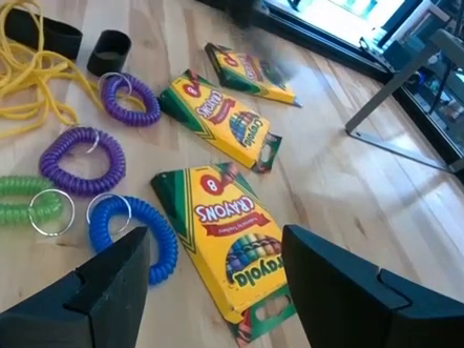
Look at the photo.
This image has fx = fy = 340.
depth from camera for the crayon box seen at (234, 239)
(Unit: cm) Approximately 21.4 centimetres.
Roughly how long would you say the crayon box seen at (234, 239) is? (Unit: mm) It measures roughly 113 millimetres.
